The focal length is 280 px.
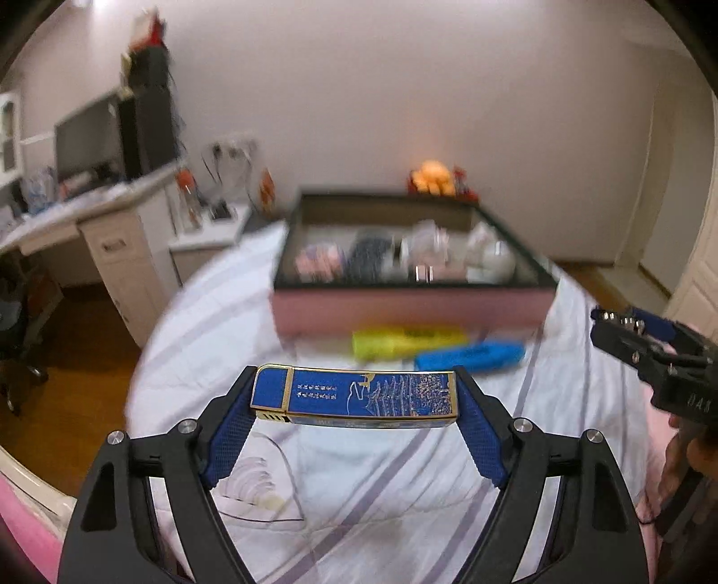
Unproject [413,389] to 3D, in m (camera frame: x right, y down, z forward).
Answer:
(0.023, 0.035, 0.096)

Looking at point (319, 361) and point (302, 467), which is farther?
point (319, 361)

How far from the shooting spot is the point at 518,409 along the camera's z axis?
0.17m

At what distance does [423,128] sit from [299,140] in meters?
0.60

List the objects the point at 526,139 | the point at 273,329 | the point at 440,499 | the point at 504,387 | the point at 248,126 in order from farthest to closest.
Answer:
1. the point at 526,139
2. the point at 248,126
3. the point at 273,329
4. the point at 504,387
5. the point at 440,499

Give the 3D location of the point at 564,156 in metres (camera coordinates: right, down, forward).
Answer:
(1.441, -0.942, 1.282)

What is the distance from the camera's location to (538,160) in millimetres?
1300

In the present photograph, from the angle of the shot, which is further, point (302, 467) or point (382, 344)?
point (382, 344)

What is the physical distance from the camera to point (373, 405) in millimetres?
92

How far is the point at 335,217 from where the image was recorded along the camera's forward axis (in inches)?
15.58

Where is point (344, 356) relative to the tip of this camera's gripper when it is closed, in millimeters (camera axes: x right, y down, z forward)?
(-5, 13, 84)

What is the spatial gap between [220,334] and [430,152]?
1.36 metres

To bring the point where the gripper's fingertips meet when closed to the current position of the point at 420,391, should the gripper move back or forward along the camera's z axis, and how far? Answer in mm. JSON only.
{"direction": "back", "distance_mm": 35}

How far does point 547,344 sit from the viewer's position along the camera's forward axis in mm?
225

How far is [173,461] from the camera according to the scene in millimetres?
53

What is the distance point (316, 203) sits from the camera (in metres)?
0.38

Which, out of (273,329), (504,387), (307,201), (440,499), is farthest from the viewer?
(307,201)

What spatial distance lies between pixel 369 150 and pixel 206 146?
786 millimetres

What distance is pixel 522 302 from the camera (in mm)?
229

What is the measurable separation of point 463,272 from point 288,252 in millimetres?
169

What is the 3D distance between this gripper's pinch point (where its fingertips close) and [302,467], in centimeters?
7.4

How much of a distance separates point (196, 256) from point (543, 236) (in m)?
2.17

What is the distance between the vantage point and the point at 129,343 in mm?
1030

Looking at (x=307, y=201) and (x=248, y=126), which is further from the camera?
(x=248, y=126)

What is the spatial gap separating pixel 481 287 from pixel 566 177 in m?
2.01

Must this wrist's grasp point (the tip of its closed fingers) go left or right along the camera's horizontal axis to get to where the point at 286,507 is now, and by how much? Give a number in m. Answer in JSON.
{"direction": "left", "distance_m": 0.036}

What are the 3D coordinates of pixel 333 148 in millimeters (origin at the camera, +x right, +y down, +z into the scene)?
(-88, -686, 1159)
